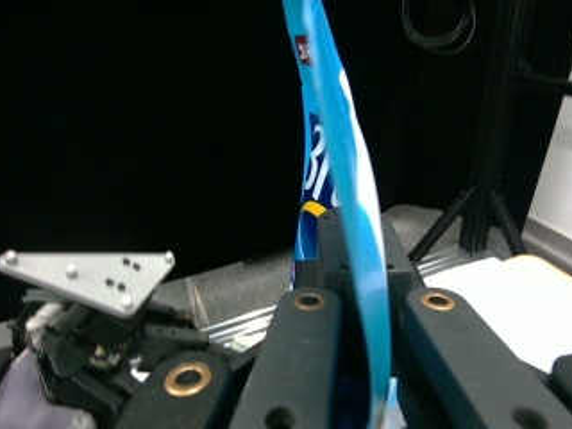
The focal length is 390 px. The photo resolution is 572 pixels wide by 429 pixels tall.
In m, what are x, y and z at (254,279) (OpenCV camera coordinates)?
(-0.111, 0.239, 1.440)

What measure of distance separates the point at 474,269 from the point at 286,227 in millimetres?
1013

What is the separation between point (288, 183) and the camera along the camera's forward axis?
55.07 inches

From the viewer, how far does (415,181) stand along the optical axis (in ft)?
5.297

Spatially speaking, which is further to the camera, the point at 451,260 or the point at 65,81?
the point at 451,260

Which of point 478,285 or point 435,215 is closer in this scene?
point 478,285

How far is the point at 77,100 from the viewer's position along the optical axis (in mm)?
1039

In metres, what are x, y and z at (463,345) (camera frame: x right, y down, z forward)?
(0.027, 0.020, 0.057)

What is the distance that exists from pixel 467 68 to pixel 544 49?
233mm

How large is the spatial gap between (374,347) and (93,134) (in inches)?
46.32

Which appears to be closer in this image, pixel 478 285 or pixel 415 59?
pixel 478 285

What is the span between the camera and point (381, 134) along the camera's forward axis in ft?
4.761

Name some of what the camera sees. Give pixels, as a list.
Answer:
- thin blue pouch [340, 179]

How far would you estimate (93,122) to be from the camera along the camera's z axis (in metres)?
1.076

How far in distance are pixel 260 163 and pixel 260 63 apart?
0.319 m

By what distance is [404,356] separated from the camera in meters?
0.075

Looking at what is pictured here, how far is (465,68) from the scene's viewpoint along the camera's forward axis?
1.301 m

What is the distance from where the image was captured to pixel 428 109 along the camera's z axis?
4.718ft
